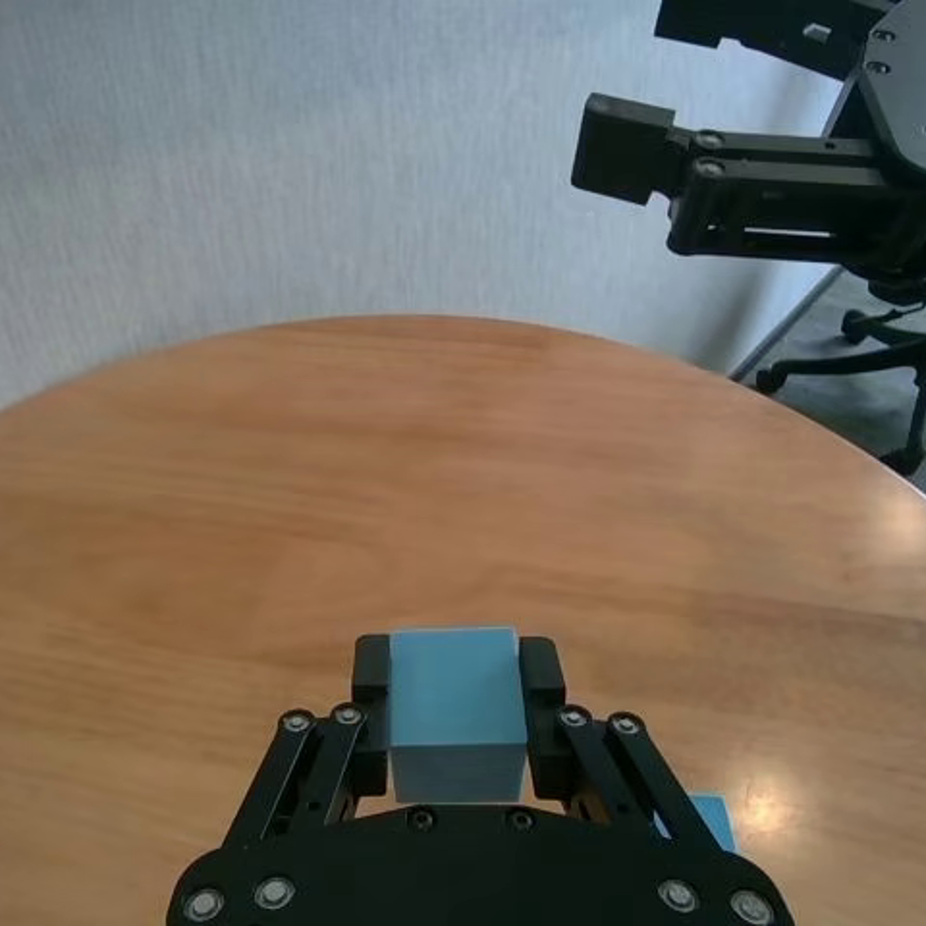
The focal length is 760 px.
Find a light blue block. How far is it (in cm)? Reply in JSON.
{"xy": [458, 699], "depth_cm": 16.2}
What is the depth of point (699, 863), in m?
0.103
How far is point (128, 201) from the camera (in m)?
0.478
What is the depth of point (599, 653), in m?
0.312
